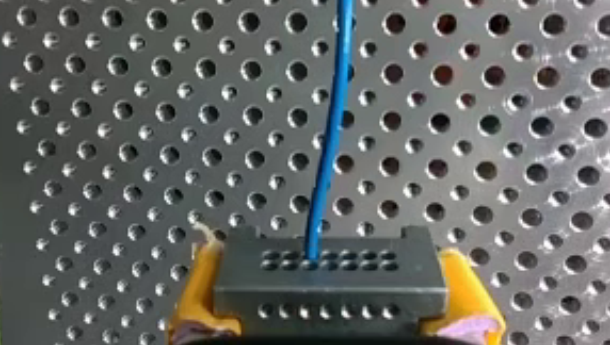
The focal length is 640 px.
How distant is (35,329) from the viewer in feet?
1.125

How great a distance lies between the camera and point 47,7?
28.2 cm

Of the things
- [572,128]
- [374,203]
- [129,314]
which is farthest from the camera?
[129,314]

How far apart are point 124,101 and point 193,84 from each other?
0.034m

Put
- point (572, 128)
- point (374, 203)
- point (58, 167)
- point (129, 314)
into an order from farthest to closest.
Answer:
point (129, 314), point (58, 167), point (374, 203), point (572, 128)

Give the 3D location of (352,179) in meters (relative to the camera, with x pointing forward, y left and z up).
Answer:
(0.281, -0.021, -0.003)

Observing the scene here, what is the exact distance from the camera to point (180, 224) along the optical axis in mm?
305

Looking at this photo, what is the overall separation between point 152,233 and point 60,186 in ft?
0.165

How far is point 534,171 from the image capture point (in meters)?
0.269

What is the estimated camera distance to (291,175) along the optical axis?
0.939 feet

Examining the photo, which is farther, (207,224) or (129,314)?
(129,314)

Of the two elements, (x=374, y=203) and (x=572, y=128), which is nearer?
(x=572, y=128)

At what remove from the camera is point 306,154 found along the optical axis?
0.922 ft

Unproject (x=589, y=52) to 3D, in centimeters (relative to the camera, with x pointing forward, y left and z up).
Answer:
(24.6, -11.0, 4.6)

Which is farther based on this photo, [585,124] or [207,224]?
[207,224]

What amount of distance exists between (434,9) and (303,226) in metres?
0.111

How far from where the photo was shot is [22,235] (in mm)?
324

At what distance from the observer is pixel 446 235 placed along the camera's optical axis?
28.2cm

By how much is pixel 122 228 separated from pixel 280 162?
87mm

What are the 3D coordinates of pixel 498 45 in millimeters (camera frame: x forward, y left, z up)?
(252, -76, 50)

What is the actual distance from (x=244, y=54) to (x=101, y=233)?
118 mm

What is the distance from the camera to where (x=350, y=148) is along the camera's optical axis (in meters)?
0.277

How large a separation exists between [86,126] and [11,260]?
8.8 cm
